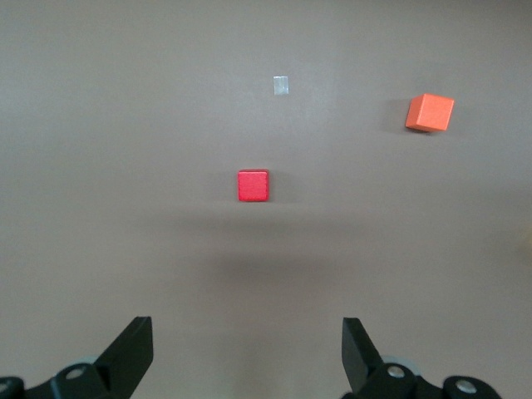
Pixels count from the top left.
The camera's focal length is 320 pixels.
gripper opening for the orange cube at <430, 112>	7 cm
the red block at <253, 185> breadth	5 cm
lens-to-red block at <253, 185> distance	53 cm
the orange cube at <430, 112> observed depth	50 cm
